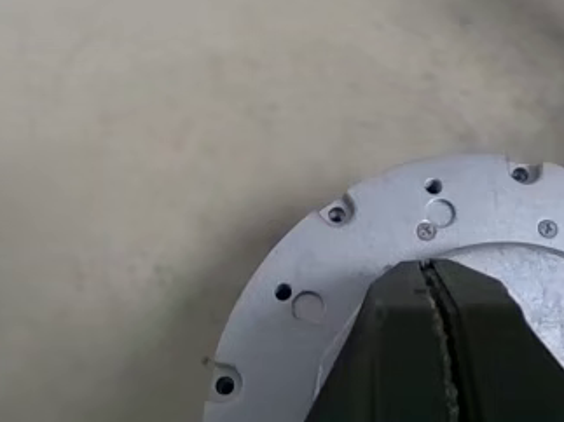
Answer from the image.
1. Looking at this photo, what's the depth of the spot at (519,102)? [millimetres] Format: JSON
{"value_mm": 184}
2. Which would the camera see as farther away: the lid at (315,326) or the spot at (93,285)? Format: JSON
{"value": "spot at (93,285)"}
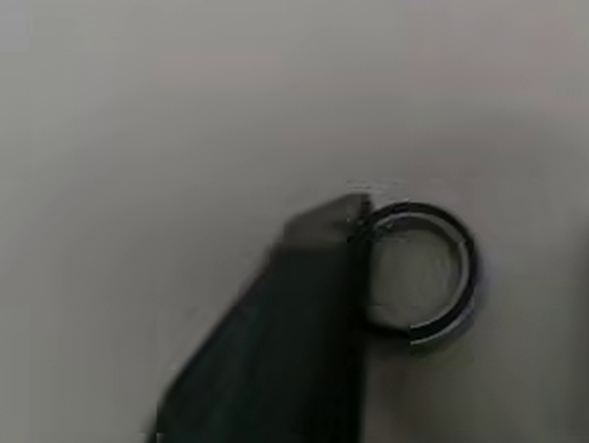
3. Looking at this photo, what's the depth of the spot at (338,76)? [millimetres] Format: JSON
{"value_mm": 117}
